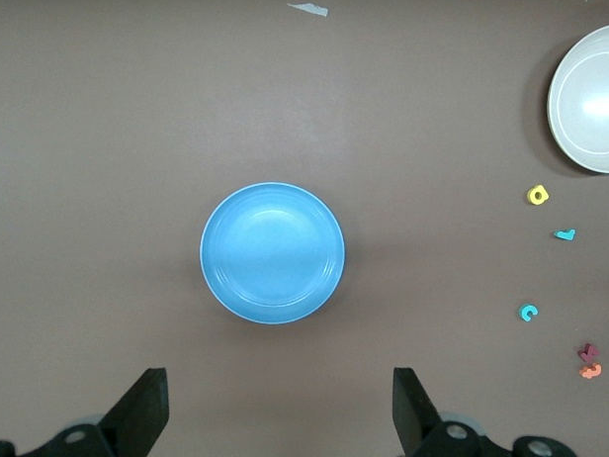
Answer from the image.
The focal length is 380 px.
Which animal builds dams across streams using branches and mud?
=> The beaver
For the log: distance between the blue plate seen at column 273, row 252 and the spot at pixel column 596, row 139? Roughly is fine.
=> 49 cm.
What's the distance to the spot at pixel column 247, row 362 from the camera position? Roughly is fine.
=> 57 cm.
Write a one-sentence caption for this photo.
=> Two round dishes and a few small colourful pieces lie on a plain surface in front of a robot gripper.
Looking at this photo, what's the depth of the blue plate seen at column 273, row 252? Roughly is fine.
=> 54 cm.
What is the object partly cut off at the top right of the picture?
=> A white plate
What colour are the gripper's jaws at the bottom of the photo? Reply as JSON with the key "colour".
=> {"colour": "black"}
